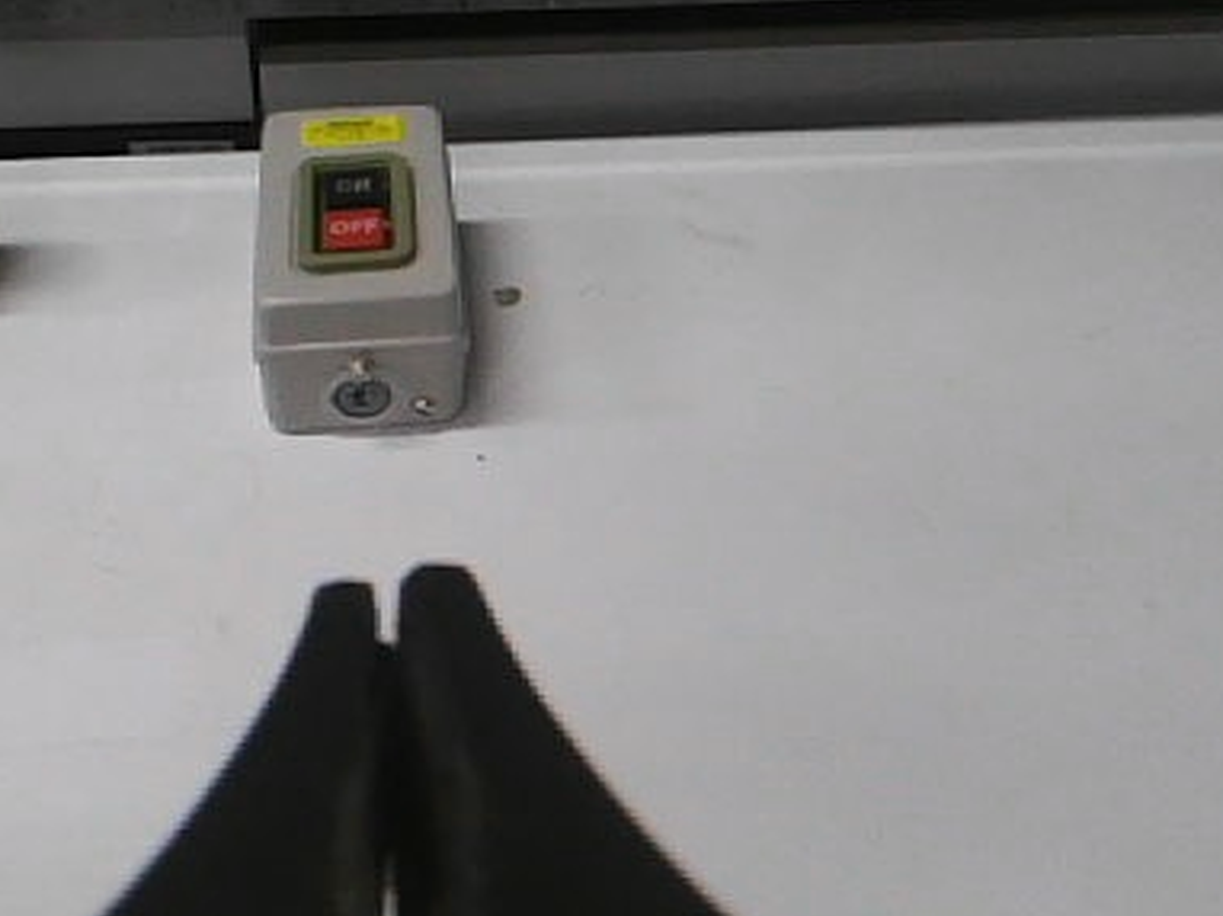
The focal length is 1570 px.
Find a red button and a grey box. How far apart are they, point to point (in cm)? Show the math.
Red button: pixel (347, 229), depth: about 43.8 cm
Grey box: pixel (360, 334), depth: about 42.4 cm
Difference in the image plane: about 2.9 cm
Depth difference = 43.8 - 42.4 = 1.4 cm
Straight-line distance = sqrt(difference in the image plane^2 + depth difference^2) = sqrt(2.9^2 + 1.4^2) = 3.2 cm
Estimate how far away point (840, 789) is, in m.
0.35
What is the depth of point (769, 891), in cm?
33.0
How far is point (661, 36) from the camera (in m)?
0.57
